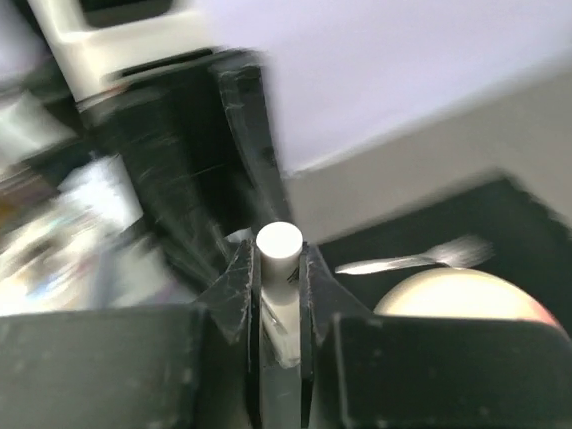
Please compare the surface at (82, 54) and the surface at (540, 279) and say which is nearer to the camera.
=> the surface at (82, 54)
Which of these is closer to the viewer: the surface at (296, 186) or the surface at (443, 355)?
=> the surface at (443, 355)
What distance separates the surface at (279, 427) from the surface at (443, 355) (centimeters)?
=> approx. 52.0cm
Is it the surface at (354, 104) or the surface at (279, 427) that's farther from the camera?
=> the surface at (354, 104)
